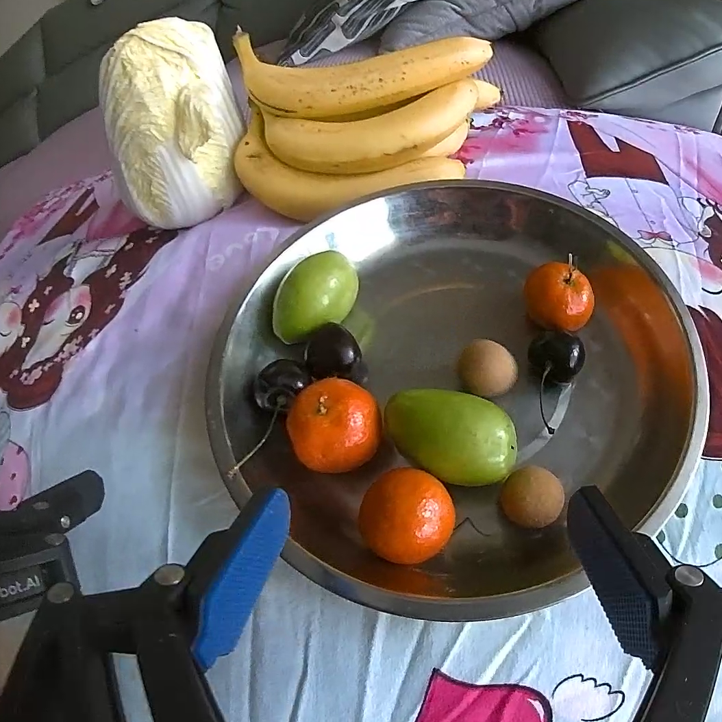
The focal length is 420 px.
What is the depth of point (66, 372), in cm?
23.0
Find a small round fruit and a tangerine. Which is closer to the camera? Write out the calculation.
Small round fruit: at (407, 514), depth ≈ 14.7 cm
Tangerine: at (559, 297), depth ≈ 20.0 cm
Depths: 14.7 < 20.0
Closer to the camera: small round fruit
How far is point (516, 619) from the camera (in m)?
0.143
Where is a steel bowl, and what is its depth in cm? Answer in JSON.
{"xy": [441, 257], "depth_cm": 25.4}
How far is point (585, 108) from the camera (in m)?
0.394
